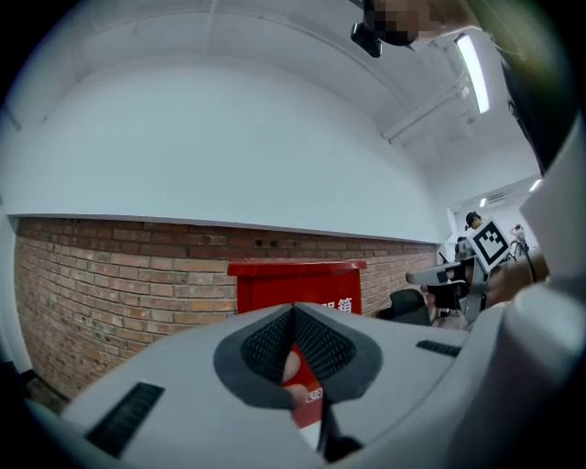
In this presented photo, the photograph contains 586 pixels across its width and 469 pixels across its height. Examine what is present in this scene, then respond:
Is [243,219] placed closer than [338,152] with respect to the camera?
Yes

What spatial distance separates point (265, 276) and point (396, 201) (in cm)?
142.0

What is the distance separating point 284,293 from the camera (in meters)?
0.271

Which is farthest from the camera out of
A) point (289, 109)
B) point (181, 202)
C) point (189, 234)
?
point (289, 109)

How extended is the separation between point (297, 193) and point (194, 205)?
450 mm

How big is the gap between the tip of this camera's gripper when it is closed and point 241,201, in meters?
0.514

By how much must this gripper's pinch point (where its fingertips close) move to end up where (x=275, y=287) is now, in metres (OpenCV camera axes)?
(-0.044, 0.051, 0.156)

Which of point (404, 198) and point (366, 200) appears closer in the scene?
point (366, 200)

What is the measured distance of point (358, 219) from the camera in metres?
0.817

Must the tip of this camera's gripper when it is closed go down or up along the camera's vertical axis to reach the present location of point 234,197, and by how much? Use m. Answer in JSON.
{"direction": "up", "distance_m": 0.206}

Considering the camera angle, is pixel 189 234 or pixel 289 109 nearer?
pixel 189 234

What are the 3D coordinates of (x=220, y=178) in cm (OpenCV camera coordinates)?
(-30.2, -23.7, 51.5)

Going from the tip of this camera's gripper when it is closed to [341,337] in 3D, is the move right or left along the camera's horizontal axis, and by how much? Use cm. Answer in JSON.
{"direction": "right", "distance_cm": 1.8}

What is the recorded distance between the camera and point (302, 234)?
782 mm

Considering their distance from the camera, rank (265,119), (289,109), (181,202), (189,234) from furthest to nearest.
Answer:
(289,109) → (265,119) → (189,234) → (181,202)

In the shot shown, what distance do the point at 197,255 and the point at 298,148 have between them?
776 mm

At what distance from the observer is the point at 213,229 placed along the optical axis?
0.599 metres

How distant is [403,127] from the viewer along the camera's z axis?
4.083 ft

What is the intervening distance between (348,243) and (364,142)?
3.432 feet

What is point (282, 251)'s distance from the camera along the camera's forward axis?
2.340 feet

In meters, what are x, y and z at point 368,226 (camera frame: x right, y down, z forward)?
(0.501, -0.055, 0.852)

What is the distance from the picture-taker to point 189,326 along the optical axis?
1.524ft

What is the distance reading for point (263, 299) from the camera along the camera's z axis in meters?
0.252

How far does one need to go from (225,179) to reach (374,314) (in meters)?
1.342

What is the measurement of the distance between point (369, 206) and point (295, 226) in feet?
2.065

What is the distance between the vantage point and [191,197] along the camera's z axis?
1.485 feet

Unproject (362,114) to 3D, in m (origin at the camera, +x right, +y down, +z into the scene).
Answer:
(0.886, -1.542, 1.336)
